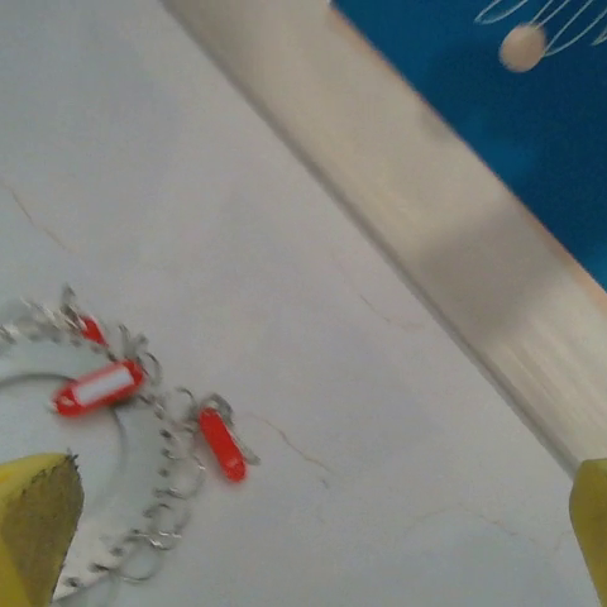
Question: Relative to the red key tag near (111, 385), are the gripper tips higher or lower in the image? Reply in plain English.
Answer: The gripper tips are lower in the image.

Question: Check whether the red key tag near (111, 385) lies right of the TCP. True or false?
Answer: False

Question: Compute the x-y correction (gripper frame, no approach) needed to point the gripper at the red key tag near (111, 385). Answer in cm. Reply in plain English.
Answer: Go 12.1 centimeters to the left and 9.6 centimeters down.

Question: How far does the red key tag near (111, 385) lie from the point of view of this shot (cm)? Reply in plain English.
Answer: About 28.2 centimeters.

